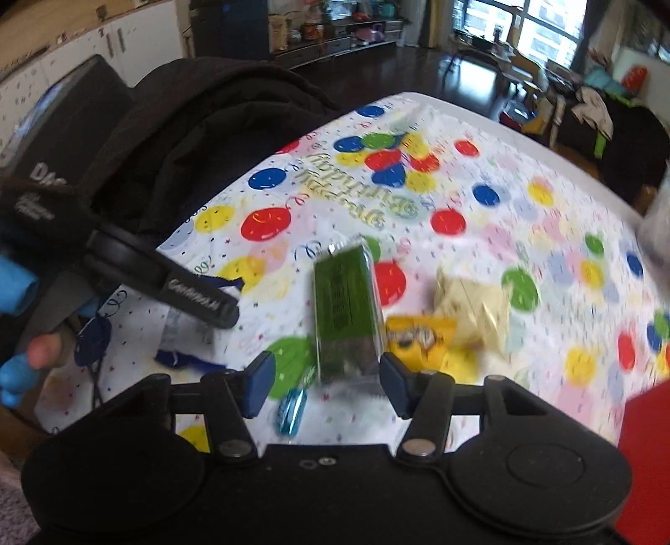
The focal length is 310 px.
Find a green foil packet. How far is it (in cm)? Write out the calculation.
Pixel: (348, 319)
Edge pixels: (313, 314), (381, 311)
Size in pixels = sqrt((381 - 313)**2 + (314 - 311)**2) = 68 px
Actual size ~ 4.8 cm
Distance = focal length * actual size / size in pixels = 310 * 4.8 / 68 = 21.9 cm
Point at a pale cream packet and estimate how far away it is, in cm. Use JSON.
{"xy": [473, 306], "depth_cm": 20.5}
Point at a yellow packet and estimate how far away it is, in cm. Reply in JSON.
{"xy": [419, 336], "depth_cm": 20.8}
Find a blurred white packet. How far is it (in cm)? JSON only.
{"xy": [184, 331], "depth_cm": 23.5}
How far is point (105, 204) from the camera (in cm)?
31.3
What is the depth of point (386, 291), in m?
0.262
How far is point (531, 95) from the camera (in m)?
2.499
